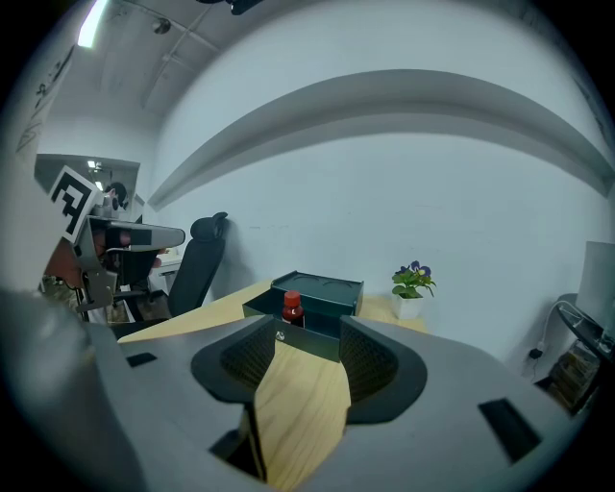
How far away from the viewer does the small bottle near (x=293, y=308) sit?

Somewhere near 0.267 meters.

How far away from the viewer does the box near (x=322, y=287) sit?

Somewhere near 0.402 meters.

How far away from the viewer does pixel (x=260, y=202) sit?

Somewhere near 0.681 meters.

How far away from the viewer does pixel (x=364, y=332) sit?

Somewhere near 0.078 meters.

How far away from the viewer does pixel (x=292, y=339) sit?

Somewhere near 0.255 meters.

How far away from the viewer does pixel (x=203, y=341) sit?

Somewhere near 0.057 meters.

